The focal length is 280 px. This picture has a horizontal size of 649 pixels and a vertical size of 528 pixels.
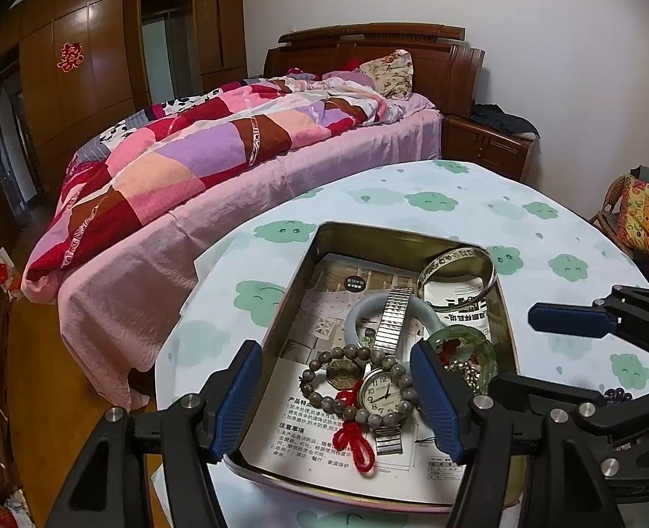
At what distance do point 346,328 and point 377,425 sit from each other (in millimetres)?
73

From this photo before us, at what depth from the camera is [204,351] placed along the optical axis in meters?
0.191

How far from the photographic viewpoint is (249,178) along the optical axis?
0.787m

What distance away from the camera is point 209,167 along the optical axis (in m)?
0.724

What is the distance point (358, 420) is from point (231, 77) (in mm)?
3677

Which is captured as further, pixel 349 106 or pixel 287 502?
pixel 349 106

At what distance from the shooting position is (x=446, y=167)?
410 millimetres

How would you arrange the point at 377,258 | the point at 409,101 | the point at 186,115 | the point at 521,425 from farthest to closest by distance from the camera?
the point at 409,101
the point at 186,115
the point at 377,258
the point at 521,425

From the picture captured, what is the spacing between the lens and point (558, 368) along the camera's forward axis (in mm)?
162

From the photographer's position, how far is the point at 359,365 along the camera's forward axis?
16.6 centimetres

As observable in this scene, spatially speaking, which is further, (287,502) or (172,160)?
(172,160)

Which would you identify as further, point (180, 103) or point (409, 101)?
point (180, 103)

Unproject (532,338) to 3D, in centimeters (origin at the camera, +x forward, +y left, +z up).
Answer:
(18.9, -18.1, -6.3)

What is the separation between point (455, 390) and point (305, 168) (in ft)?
2.935

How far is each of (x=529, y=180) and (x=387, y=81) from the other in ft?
3.745

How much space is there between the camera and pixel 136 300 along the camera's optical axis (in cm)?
60.7

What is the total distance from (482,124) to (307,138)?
1.103 m

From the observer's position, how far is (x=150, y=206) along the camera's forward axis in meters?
0.617

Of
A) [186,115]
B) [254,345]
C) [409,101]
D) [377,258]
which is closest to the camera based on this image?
[254,345]

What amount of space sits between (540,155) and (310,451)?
2.020 m

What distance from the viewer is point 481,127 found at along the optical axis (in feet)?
4.160

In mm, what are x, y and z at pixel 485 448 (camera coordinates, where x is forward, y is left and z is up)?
(51, -40, -47)

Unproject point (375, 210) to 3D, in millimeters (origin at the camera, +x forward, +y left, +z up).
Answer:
(328, -60, 63)
